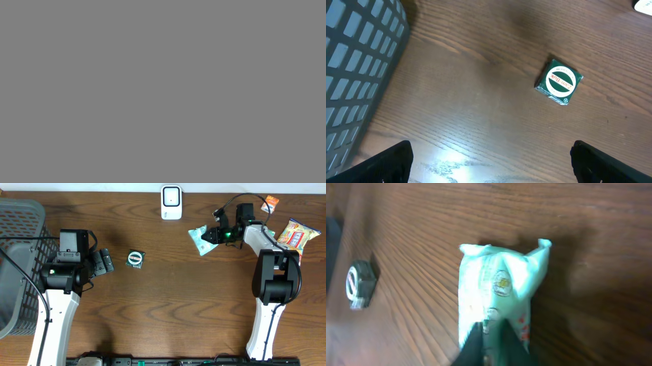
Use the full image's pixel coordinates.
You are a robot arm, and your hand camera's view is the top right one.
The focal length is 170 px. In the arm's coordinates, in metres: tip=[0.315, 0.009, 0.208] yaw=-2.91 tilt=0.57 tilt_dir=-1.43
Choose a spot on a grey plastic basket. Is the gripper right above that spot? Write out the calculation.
Grey plastic basket: pixel (356, 60)
Spot straight below the gripper: (482, 121)
Offset right in the picture ≈ -0.155 m
Offset up in the picture ≈ 0.080 m
Picture right, in the arm's axes = (cos(yaw), sin(yaw)) = (cos(-2.91), sin(-2.91)) = (-0.973, -0.230)
Picture up, in the arm's axes = (-sin(yaw), cos(yaw)) = (0.230, -0.973)
Move = offset right * picture right + offset up * picture up = -0.155 * (-0.973, -0.230) + 0.080 * (0.230, -0.973) = (0.169, -0.042) m
New position = tip + move = (0.315, 0.009) + (0.169, -0.042) = (0.484, -0.033) m
Length of the move = sqrt(0.169^2 + (-0.042)^2) = 0.174 m
Lined up (within 0.02 m)? 0.174 >= 0.02, so no
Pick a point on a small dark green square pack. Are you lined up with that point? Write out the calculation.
Small dark green square pack: pixel (560, 82)
Spot straight below the gripper: (482, 121)
Offset right in the picture ≈ 0.139 m
Offset up in the picture ≈ 0.074 m
Picture right, in the arm's axes = (cos(yaw), sin(yaw)) = (cos(-2.91), sin(-2.91)) = (-0.973, -0.230)
Picture up, in the arm's axes = (-sin(yaw), cos(yaw)) = (0.230, -0.973)
Move = offset right * picture right + offset up * picture up = 0.139 * (-0.973, -0.230) + 0.074 * (0.230, -0.973) = (-0.118, -0.104) m
New position = tip + move = (0.315, 0.009) + (-0.118, -0.104) = (0.197, -0.095) m
Length of the move = sqrt((-0.118)^2 + (-0.104)^2) = 0.157 m
Lined up (within 0.02 m)? 0.157 >= 0.02, so no
